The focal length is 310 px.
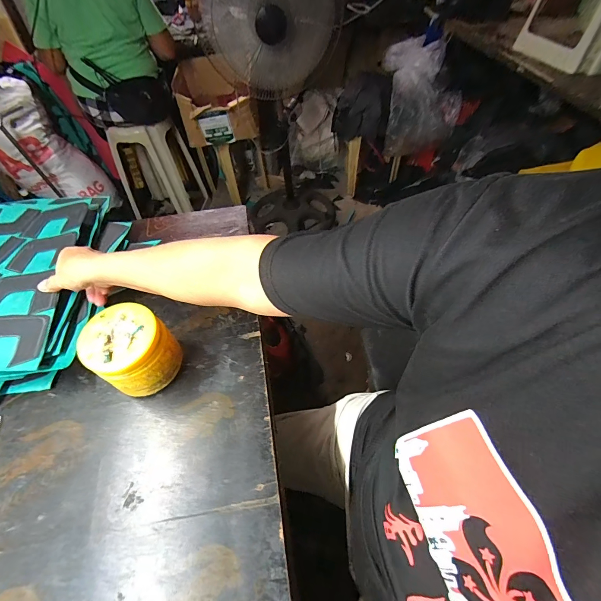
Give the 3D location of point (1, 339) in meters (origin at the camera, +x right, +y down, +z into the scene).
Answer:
(-0.402, 0.053, 0.417)

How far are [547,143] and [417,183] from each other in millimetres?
565

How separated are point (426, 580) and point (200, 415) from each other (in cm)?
29.4

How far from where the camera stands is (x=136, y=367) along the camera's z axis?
36.8cm

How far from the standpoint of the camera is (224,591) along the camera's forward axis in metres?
0.31

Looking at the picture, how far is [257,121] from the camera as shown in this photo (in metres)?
1.44

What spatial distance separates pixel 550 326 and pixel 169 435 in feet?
1.35

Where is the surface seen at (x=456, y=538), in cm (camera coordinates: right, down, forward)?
(11.2, 17.1, 22.3)

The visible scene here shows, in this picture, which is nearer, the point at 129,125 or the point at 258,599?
the point at 258,599

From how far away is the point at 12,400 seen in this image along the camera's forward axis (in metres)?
0.43

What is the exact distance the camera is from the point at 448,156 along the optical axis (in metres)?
1.56

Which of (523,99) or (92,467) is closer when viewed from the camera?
(92,467)

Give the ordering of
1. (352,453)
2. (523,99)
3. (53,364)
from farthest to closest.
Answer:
1. (523,99)
2. (352,453)
3. (53,364)

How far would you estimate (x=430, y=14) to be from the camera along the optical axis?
1343mm

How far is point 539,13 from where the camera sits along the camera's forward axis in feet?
3.37

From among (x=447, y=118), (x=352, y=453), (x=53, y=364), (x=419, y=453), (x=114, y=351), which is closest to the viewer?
(x=419, y=453)

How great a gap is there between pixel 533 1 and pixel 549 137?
483 millimetres

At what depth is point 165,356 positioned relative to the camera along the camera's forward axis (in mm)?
401

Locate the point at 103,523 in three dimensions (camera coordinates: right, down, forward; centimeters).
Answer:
(-22.0, 24.9, 34.6)

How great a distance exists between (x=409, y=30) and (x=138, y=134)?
1353 millimetres

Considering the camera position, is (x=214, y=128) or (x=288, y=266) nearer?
(x=288, y=266)

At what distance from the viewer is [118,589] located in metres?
0.31

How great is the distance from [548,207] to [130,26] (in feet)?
5.36
